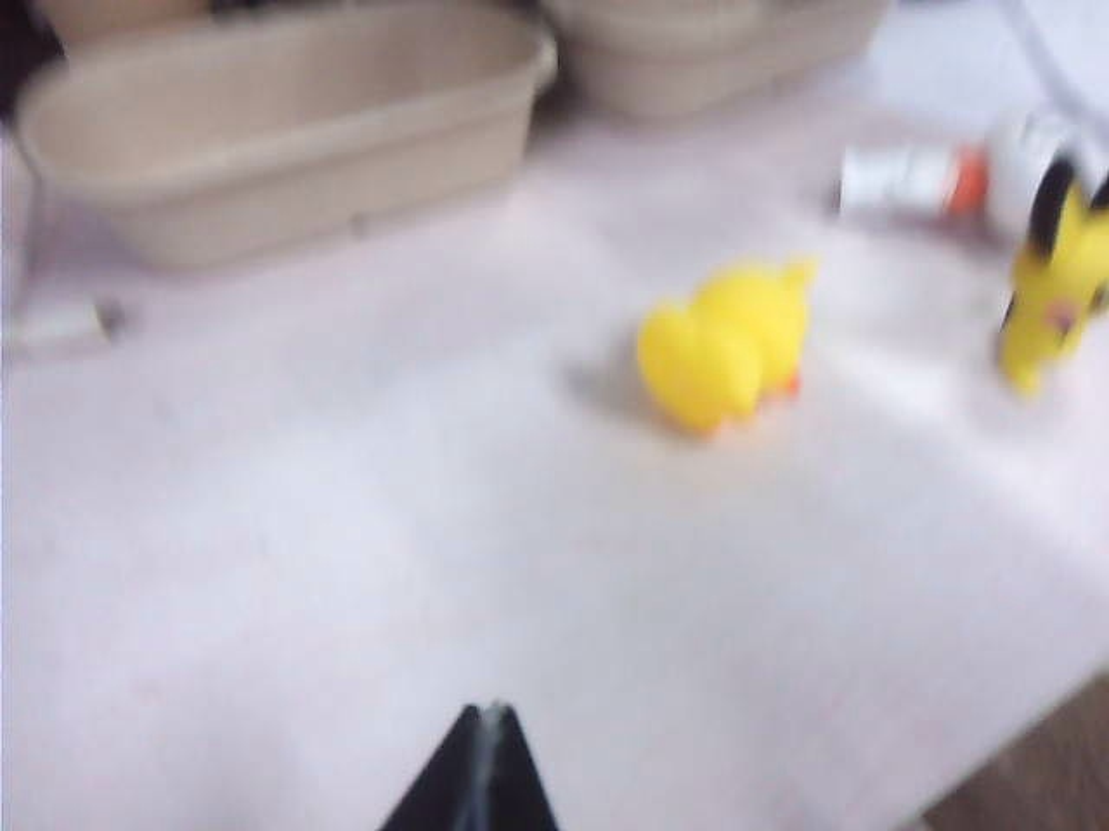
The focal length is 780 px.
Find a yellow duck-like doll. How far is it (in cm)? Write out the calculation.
Position in the image: (714, 354)
Opposite edges: (646, 387), (806, 307)
Apparent span = √((806 - 646)² + (387 - 307)²) = 179 px
Physical span ≈ 4.8 cm
Distance from the camera = focal length × physical span / apparent span = 780 × 4.8 / 179 = 20.9 cm
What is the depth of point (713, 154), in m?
0.33
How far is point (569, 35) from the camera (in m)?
0.32
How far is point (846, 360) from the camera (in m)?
0.24
